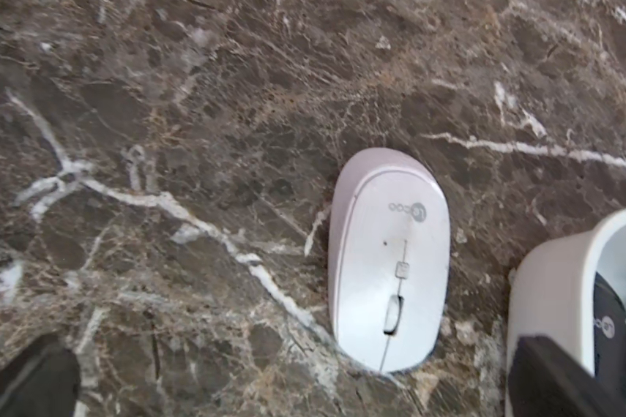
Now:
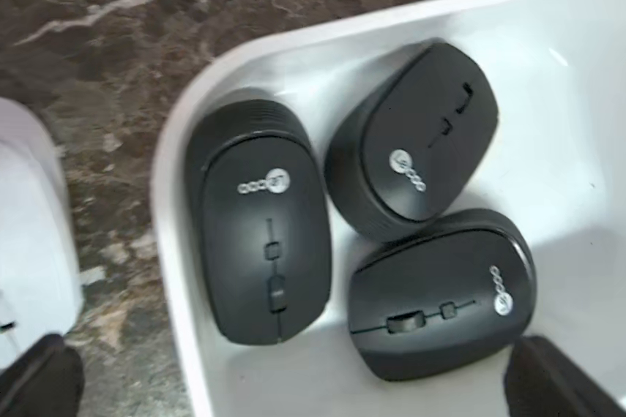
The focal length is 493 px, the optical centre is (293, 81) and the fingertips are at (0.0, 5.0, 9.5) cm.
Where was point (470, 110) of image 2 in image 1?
out of view
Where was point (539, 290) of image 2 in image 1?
out of view
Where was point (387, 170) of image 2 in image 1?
out of view
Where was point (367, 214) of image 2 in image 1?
out of view
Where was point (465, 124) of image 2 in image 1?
out of view
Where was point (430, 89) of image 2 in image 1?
out of view
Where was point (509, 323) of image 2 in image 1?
out of view
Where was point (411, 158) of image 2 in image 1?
out of view
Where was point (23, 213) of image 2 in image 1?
[436, 250]
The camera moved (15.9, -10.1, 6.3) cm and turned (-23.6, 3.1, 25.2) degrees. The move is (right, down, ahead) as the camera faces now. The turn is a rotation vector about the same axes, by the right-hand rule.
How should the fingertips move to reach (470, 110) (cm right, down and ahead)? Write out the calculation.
Same point in image 1: out of view, so can't triangulate
Depth by eye ≈ 23.4 cm
Right of the camera = (x − centre x) × depth / focal length = (470 − 293) × 23.4 / 493 = 8.4 cm
Down from the camera = (y − centre y) × depth / focal length = (110 − 81) × 23.4 / 493 = 1.4 cm
Offset = (right, down, depth) − fingertips = (8.4, 1.4, 23.4) − (0.0, 5.0, 9.5) = (8.4, -3.6, 13.9) cm
Would closing now pinch that exact spot? no
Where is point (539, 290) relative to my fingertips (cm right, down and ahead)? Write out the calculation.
Same point in image 1: out of view, so can't triangulate
Depth by eye ≈ 25.2 cm
Right of the camera ≈ 12.6 cm
Down from the camera ≈ 10.1 cm
Offset = (right, down, depth) − fingertips = (12.6, 10.1, 25.2) − (0.0, 5.0, 9.5) = (12.6, 5.1, 15.7) cm
Would closing now pinch that exact spot? no
